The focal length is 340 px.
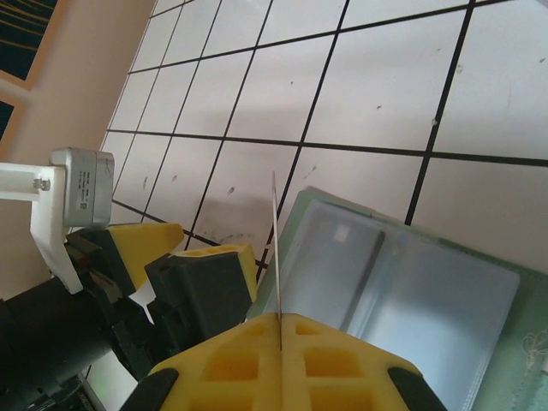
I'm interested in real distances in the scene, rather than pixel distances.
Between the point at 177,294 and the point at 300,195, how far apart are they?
0.121m

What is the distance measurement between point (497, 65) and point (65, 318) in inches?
11.00

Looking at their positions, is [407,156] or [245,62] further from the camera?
[245,62]

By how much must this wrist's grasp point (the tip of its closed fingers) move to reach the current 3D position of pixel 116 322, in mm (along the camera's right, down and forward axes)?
(-84, 24, 81)

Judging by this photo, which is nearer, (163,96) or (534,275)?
(534,275)

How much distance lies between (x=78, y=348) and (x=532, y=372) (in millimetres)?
223

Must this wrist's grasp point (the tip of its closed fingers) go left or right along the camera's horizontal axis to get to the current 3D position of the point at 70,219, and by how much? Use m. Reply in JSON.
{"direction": "left", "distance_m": 0.108}

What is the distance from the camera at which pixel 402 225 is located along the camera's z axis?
202 mm

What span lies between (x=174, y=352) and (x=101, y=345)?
0.153 feet

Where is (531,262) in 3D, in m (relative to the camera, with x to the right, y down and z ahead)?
(0.122, 0.025, 0.158)

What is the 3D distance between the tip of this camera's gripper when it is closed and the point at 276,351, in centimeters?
2.4

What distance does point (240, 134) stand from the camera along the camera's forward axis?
32.3 centimetres

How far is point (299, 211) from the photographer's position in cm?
25.4

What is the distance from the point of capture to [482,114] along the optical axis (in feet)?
0.622

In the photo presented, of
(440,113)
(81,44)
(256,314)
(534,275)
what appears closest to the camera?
(534,275)

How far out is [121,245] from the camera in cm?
26.7

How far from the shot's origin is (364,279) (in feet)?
0.675

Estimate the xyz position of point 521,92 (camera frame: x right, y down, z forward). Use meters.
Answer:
(0.133, -0.063, 0.181)

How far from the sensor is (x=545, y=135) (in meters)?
0.168

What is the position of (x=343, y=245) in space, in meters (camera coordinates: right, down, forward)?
(0.046, 0.024, 0.222)

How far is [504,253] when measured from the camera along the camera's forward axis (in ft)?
0.544

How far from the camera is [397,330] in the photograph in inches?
7.27

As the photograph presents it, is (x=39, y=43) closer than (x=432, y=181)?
No

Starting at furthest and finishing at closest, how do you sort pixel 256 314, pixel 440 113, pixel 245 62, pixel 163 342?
pixel 245 62 → pixel 256 314 → pixel 440 113 → pixel 163 342

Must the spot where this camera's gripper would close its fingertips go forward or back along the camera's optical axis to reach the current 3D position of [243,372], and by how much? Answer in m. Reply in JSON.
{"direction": "back", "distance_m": 0.021}

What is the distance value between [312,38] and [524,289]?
0.248 m

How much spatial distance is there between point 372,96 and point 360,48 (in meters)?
0.048
